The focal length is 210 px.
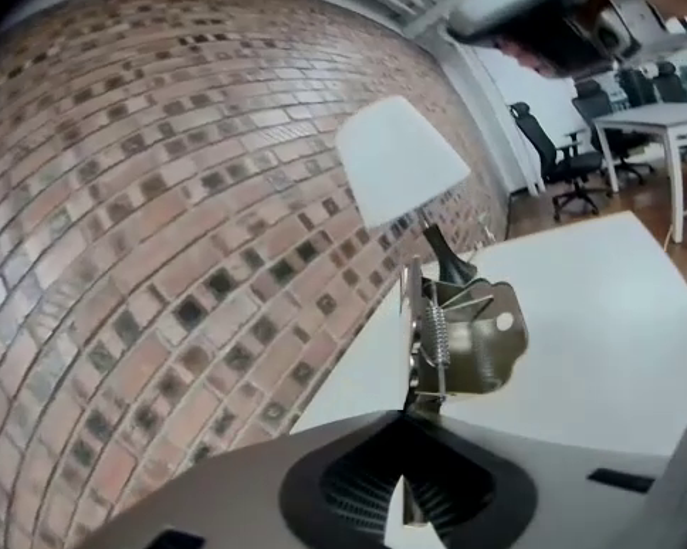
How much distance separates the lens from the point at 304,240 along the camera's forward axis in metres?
0.49

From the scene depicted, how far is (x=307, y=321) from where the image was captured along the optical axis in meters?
0.45

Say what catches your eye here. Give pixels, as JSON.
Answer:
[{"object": "metal clip", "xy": [473, 344]}]

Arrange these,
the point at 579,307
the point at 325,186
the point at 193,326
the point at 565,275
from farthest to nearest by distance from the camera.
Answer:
1. the point at 325,186
2. the point at 193,326
3. the point at 565,275
4. the point at 579,307

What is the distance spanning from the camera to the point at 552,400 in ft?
0.36

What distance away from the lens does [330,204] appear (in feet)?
1.83

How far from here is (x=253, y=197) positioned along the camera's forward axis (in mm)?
449

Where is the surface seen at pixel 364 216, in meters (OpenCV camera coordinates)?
(0.032, -0.097, 0.352)

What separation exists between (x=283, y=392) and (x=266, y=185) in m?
0.44

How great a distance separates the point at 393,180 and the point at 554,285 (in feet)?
0.88

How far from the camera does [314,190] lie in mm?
541

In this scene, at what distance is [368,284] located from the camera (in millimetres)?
564

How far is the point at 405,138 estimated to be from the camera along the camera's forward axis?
0.28 m

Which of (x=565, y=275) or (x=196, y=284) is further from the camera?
(x=196, y=284)

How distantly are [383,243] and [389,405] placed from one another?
1.547ft

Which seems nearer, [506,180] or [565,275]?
[565,275]

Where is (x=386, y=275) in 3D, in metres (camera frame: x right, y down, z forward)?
(0.123, 0.003, 0.608)

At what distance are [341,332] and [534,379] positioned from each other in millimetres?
397
